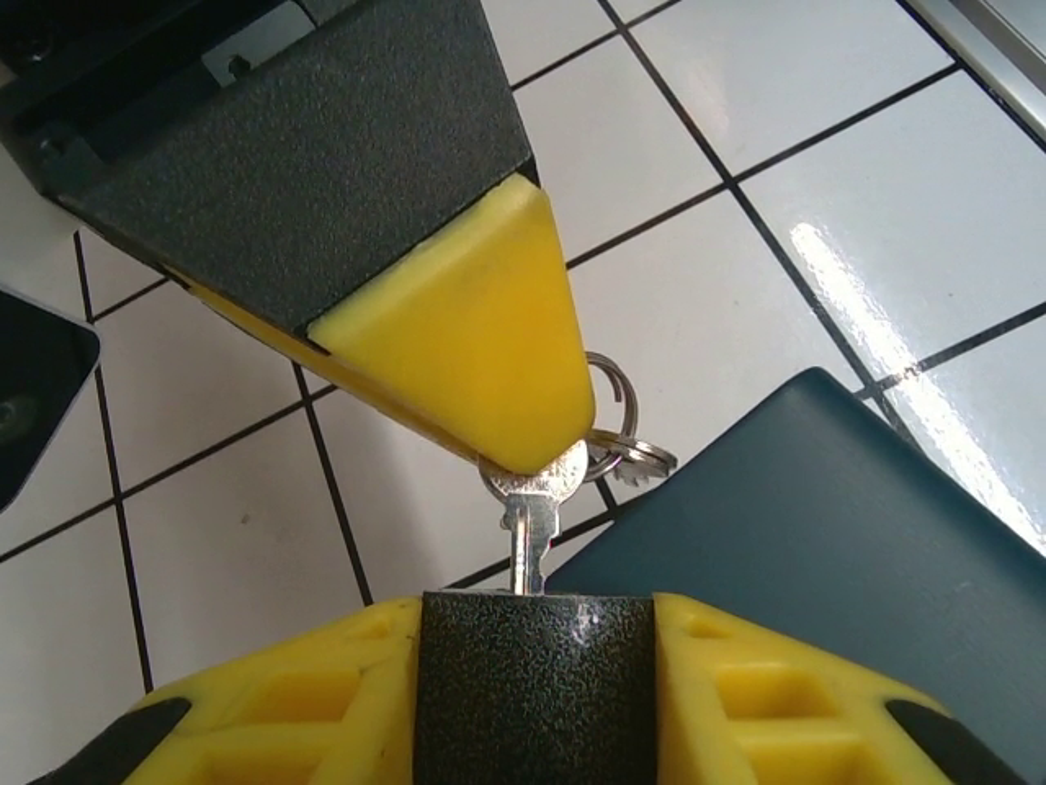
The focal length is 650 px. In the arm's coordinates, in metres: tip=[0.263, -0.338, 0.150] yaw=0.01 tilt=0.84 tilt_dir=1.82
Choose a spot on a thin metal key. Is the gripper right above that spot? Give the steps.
Thin metal key: at (531, 499)
Where the gripper would land: (529, 631)
Offset right in the image ≈ 0.001 m
Offset up in the image ≈ 0.019 m
Image right, in the arm's axes = (cos(yaw), sin(yaw)) = (cos(0.01), sin(0.01)) = (1.000, 0.010)
Image up, in the arm's axes = (-sin(yaw), cos(yaw)) = (-0.010, 1.000)
Move = offset right * image right + offset up * image up = 0.001 * (1.000, 0.010) + 0.019 * (-0.010, 1.000) = (0.001, 0.019) m
New position = tip + move = (0.263, -0.338) + (0.001, 0.019) = (0.264, -0.319) m
Distance to move = sqrt(0.001^2 + 0.019^2) = 0.019 m
Lined up (within 0.02 m)? 0.019 < 0.02, so yes
